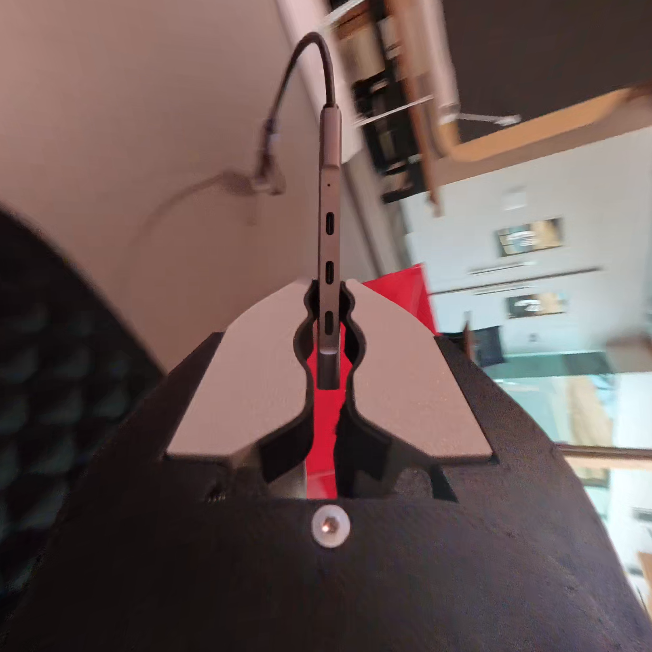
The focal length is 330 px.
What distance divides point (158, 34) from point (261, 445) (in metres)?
0.264

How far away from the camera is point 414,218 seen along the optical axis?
4676 mm

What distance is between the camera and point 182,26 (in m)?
0.214

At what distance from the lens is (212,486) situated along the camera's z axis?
0.062 metres

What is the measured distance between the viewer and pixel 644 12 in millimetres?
352

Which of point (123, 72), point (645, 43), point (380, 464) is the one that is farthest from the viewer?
point (645, 43)

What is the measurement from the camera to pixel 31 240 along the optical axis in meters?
0.117

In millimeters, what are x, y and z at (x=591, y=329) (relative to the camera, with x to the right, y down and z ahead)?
(4011, 14, 4876)

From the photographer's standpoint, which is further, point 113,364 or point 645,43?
point 645,43

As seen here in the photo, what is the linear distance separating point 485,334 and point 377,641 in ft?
10.865

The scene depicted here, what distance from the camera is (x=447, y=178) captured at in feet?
14.424

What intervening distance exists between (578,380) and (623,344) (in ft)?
3.002

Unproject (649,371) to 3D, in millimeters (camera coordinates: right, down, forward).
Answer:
(4375, 584, 4393)

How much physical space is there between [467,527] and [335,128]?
0.123m

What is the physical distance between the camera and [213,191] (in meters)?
0.226

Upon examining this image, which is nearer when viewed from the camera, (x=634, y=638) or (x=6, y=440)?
(x=634, y=638)

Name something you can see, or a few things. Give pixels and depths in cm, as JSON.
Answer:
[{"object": "plug", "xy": [267, 161], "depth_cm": 28.9}, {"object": "hub", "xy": [330, 233], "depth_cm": 11.7}]

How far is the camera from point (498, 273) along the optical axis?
478.3 cm
